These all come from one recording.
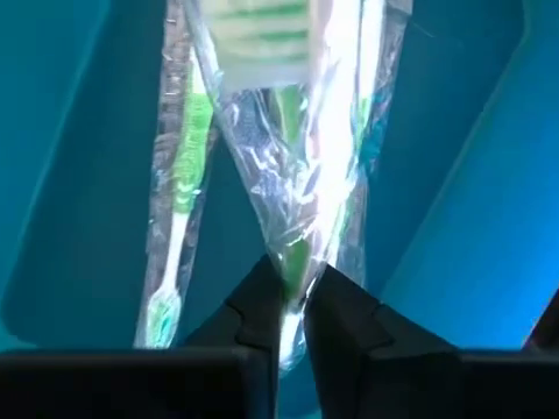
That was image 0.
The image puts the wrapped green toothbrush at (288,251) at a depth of 9.0 cm.
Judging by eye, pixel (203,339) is 6.0 cm from the camera.
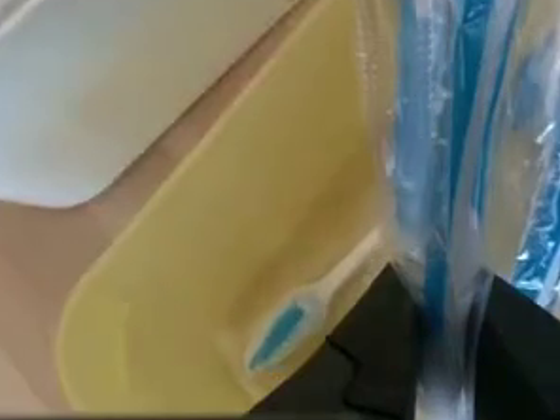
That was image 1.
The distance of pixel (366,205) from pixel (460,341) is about 10.3 cm.
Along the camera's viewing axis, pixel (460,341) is 8.9 cm out.
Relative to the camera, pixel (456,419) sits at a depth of 9.3 cm.
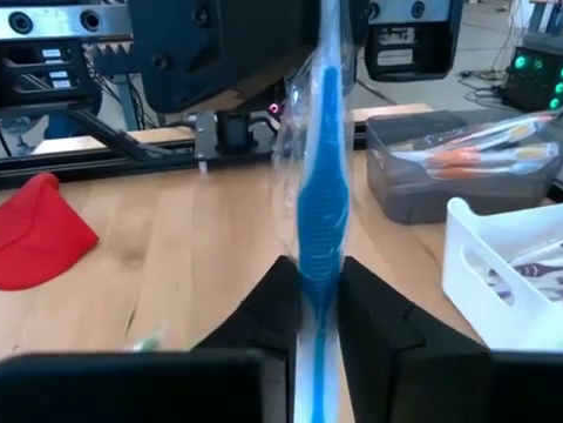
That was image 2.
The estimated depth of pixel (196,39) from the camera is 12.0 cm.
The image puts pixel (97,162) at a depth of 55.3 cm.
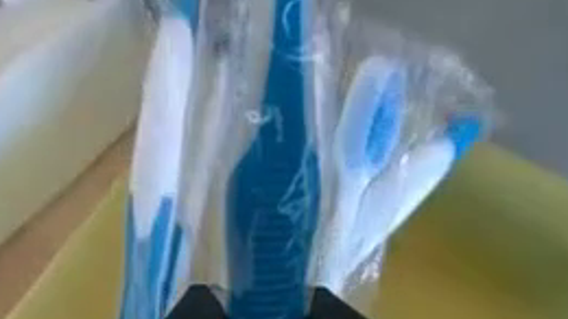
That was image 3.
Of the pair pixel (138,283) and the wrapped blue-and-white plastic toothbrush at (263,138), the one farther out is pixel (138,283).
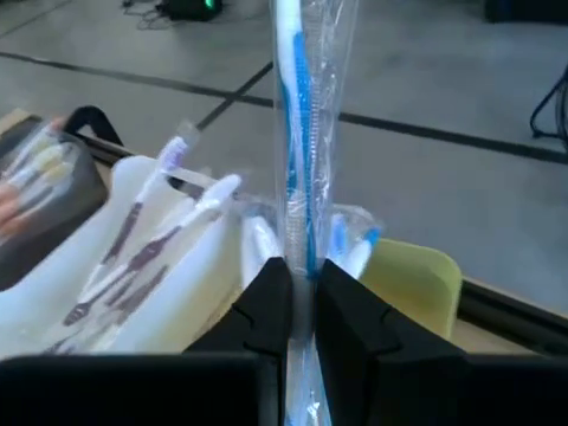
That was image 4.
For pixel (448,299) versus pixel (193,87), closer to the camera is pixel (448,299).
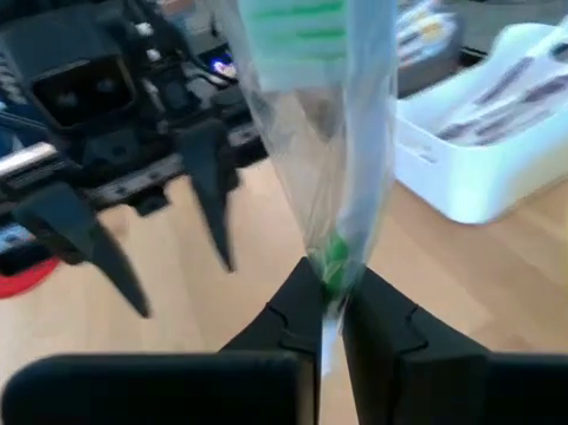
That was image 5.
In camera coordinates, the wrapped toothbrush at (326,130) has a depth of 9.0 cm.
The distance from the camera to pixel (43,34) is 16.5 cm.
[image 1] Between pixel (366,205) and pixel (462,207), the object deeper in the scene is pixel (366,205).
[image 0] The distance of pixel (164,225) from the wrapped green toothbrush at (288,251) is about 9.1 cm.
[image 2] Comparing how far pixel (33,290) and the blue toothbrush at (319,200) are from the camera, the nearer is the blue toothbrush at (319,200).
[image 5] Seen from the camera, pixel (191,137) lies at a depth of 20.8 cm.
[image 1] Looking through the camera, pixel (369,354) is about 7.1 cm away.
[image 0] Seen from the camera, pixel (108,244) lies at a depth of 16.3 cm.
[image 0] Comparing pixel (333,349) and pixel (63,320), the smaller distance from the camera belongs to pixel (333,349).
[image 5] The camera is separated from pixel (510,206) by 30.5 cm.
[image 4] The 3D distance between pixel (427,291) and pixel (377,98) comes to 183.2 cm.
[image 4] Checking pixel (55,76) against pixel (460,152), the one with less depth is pixel (460,152).
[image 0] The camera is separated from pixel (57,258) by 16.0 cm.
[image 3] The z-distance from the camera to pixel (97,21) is 20.0 cm.
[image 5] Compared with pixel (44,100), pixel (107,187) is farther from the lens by 4.7 cm.
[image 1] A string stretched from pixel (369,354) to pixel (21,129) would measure 12.8 cm.
